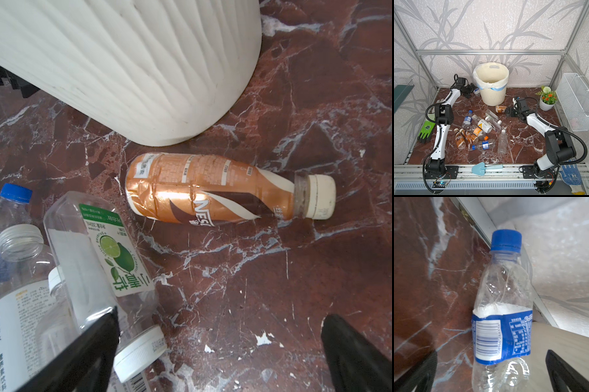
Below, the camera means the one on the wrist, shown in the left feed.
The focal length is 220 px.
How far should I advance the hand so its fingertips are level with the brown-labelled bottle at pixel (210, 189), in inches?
3.5in

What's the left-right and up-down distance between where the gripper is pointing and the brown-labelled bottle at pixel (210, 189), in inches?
left by 0.1in and up by 0.7in

